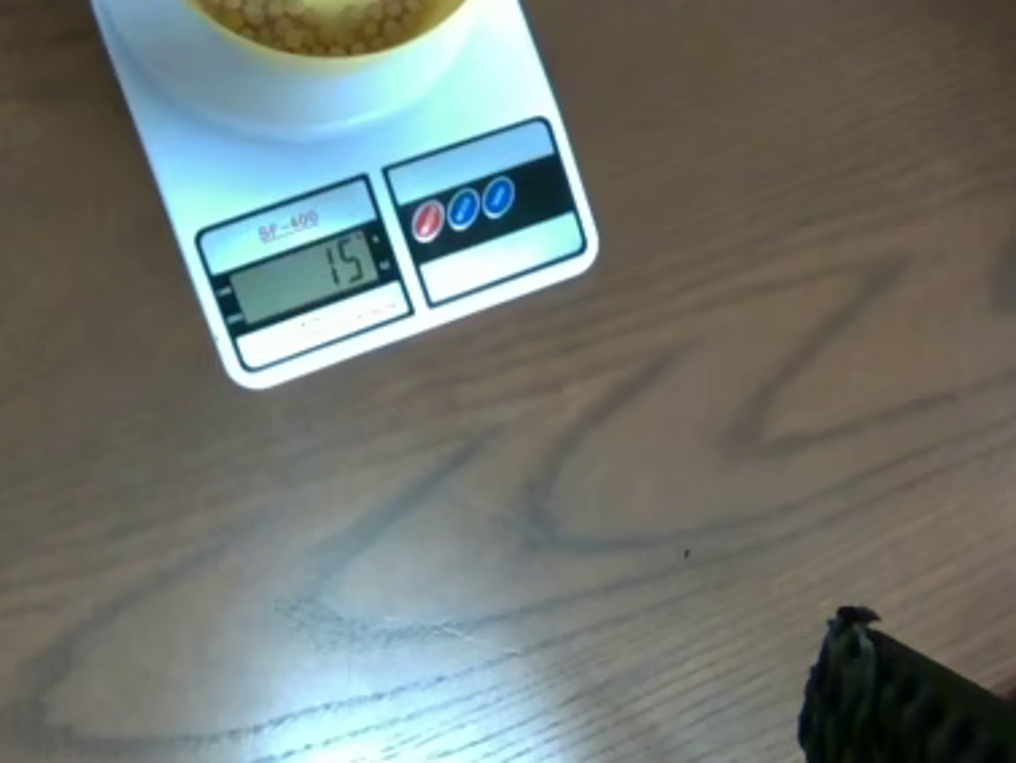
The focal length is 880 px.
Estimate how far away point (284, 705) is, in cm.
33.7
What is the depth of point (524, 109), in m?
0.334
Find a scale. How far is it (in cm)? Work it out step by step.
Location: (375, 203)
Opposite edges: (146, 149), (521, 13)
Apparent span = √((521 − 146)² + (149 − 13)²) = 399 px
True span ≈ 15.0 cm
Depth = focal length × true span / apparent span = 880 × 15.0 / 399 = 33.1 cm
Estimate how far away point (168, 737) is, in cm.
33.1
